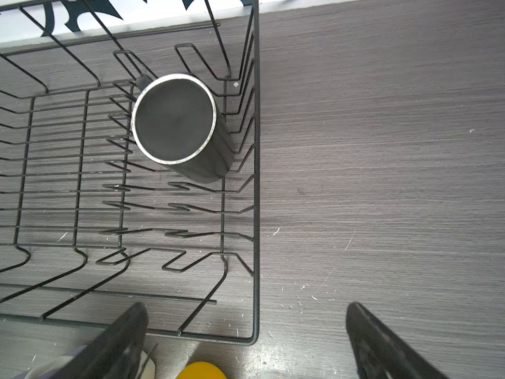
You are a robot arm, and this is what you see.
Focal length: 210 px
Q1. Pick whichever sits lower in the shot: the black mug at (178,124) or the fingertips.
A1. The fingertips.

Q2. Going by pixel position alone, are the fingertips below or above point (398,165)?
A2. Below.

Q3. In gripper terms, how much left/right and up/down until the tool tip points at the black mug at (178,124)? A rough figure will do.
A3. Left 7 centimetres and up 5 centimetres.

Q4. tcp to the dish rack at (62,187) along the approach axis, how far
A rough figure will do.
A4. 25 centimetres.

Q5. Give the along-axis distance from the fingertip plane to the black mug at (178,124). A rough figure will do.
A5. 14 centimetres.

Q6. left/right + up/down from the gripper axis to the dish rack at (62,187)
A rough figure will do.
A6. Left 31 centimetres and down 6 centimetres.

